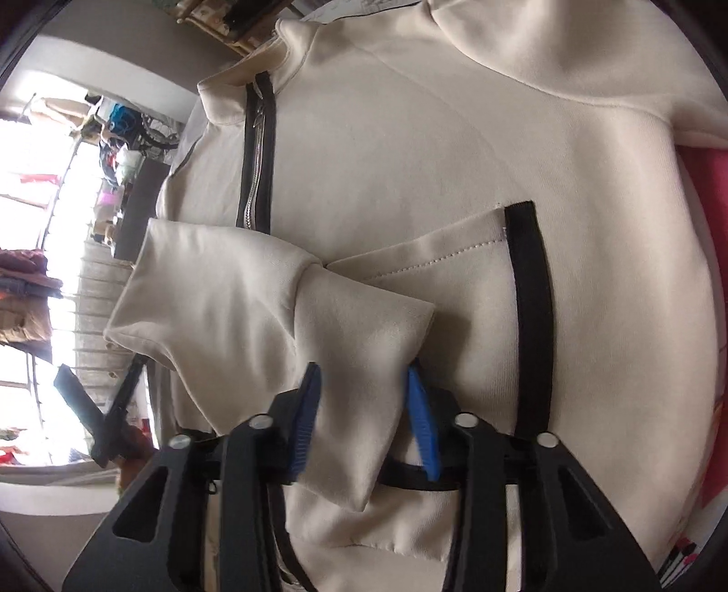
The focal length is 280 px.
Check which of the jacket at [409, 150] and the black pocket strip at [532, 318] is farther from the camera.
I think the jacket.
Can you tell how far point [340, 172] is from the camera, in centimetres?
15.9 cm.
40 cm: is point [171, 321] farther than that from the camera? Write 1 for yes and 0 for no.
0
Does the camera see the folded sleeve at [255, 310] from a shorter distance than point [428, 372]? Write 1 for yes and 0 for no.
0
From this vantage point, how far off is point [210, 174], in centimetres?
The depth is 25.7 cm.
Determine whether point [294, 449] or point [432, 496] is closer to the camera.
The closer one is point [294, 449].
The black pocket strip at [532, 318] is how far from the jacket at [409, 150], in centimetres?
~10.5 cm
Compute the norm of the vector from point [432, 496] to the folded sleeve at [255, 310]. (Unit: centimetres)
Looks like 14.8 cm.
